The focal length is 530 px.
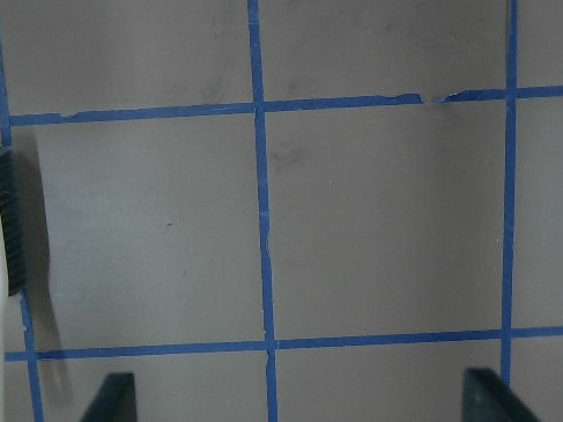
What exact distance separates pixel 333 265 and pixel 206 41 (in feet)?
0.81

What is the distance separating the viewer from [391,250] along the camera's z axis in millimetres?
532

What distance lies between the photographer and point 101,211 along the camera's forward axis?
51.7 centimetres

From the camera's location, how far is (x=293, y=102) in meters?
0.50

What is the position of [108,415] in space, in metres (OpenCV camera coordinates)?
(-0.039, 0.046, 0.121)

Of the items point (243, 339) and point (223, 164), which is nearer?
point (223, 164)

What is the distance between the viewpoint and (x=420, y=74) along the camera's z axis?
50.0cm

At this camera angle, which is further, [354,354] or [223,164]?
[354,354]

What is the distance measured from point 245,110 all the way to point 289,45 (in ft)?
0.24

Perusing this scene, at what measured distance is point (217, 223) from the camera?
522 mm

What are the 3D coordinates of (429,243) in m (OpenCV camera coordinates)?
(0.145, 0.031, 0.532)

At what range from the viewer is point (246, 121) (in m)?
0.50

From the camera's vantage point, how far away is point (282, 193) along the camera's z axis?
1.700 feet

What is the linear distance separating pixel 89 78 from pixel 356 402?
41.8 cm

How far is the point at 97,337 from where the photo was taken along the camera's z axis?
0.54 m

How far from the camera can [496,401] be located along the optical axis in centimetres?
13.0

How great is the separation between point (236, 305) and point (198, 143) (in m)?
0.17

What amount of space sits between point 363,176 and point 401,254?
0.287 ft

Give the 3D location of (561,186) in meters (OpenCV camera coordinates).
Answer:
(0.269, -0.024, 0.524)

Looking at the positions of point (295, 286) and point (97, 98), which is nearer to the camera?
point (97, 98)

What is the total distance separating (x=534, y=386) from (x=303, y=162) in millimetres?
332
